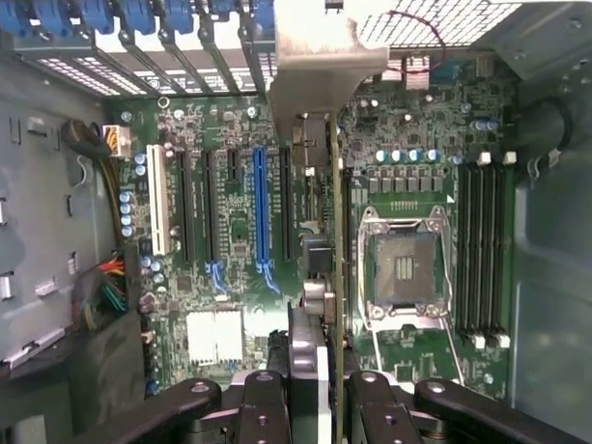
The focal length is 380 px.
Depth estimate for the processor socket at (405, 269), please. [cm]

About 31.3 centimeters.

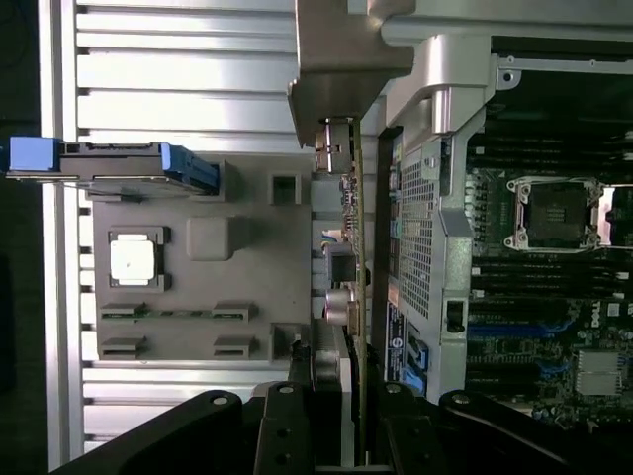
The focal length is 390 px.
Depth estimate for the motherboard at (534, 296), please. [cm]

About 38.7 centimeters.

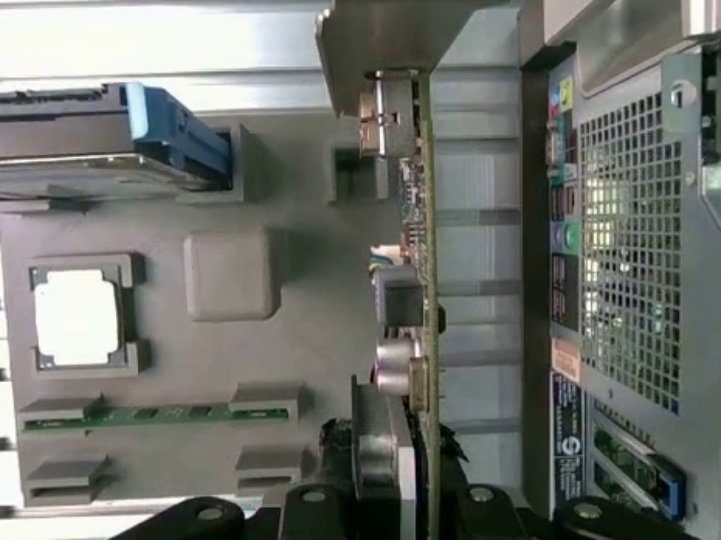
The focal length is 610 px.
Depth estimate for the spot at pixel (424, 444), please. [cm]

About 12.4 centimeters.

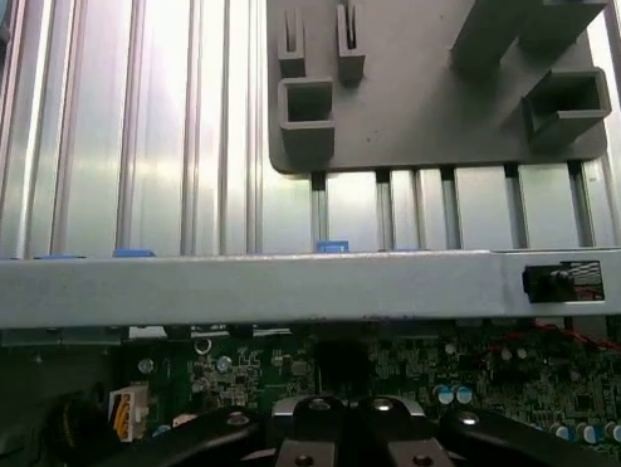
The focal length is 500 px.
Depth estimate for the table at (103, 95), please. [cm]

About 31.7 centimeters.

